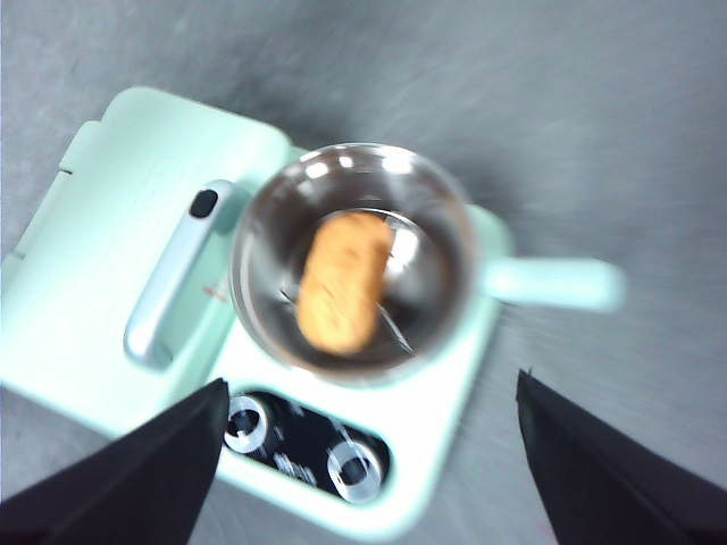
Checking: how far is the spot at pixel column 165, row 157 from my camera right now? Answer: ~0.396m
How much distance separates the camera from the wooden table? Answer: not in this picture
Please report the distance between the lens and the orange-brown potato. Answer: ~0.307m
